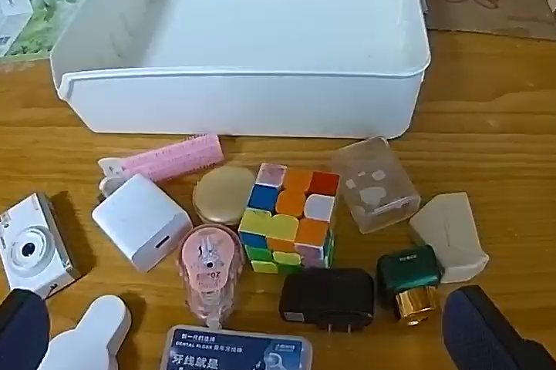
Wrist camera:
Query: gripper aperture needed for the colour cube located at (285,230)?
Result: 0.054 m
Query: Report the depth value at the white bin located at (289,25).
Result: 0.489 m
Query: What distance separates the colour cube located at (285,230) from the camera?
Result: 0.286 m
